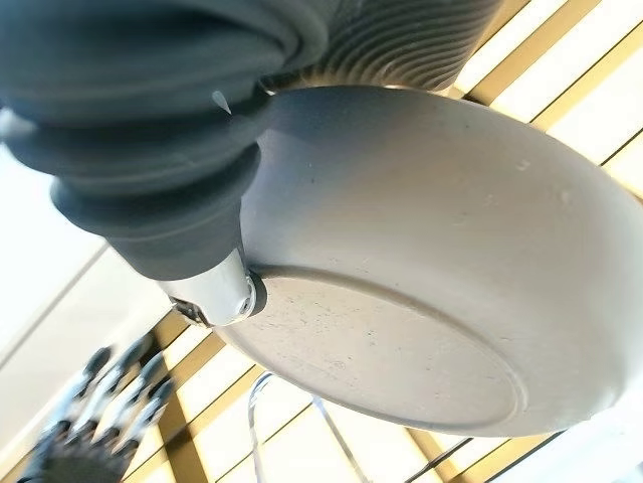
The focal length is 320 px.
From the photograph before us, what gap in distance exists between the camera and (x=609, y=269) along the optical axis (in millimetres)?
90

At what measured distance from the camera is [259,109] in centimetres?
7.2

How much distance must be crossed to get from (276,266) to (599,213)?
97 millimetres

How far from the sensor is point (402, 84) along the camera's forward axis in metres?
0.099

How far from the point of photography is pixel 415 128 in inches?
3.60

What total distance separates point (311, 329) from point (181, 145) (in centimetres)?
10.4

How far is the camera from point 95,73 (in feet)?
0.165

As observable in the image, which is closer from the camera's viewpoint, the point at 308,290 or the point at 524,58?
the point at 308,290

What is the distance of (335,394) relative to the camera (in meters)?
0.211

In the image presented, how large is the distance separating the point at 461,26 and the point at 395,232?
57 millimetres

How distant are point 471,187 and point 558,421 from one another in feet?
0.355

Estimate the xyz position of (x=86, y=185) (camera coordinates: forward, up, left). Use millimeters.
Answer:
(70, 16, 48)

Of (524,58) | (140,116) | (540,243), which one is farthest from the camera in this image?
(524,58)

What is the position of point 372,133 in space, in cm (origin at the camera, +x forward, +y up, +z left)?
(9.4, 3.7, -2.0)

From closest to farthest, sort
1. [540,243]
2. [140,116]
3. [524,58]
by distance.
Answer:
[140,116] → [540,243] → [524,58]

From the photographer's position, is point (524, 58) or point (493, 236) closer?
point (493, 236)

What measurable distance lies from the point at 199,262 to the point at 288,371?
13.9cm

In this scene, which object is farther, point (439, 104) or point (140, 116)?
point (439, 104)

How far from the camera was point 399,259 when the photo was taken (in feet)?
0.311

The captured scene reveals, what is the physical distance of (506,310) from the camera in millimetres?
93

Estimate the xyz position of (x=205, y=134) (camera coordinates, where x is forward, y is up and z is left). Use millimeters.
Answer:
(66, 25, 21)

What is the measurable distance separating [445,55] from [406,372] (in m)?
0.124

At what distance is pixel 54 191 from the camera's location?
0.076 metres
